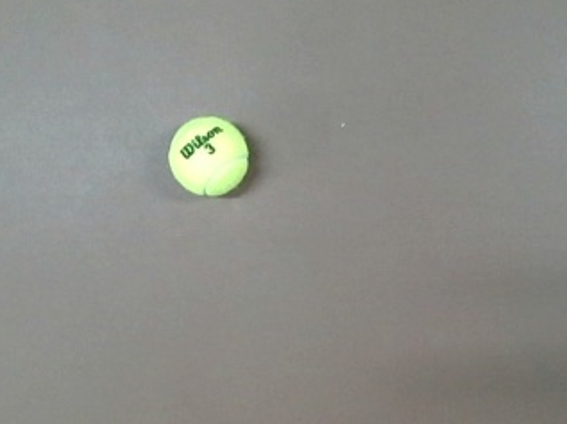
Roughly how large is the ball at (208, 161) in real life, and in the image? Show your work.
Actual size ≈ 6.6 cm
Opposite edges: (208, 117), (208, 195)
Size in pixels = 195 - 117 = 78 px
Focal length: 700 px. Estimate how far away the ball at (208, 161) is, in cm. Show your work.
Depth = focal length * actual size / size in pixels = 700 * 6.6 / 78 = 59.2 cm
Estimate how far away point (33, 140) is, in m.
0.647
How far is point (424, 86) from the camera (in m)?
0.628
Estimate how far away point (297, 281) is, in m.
0.658
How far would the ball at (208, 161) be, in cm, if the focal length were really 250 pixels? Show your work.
Depth = focal length * actual size / size in pixels = 250 * 6.6 / 78 = 21.2 cm
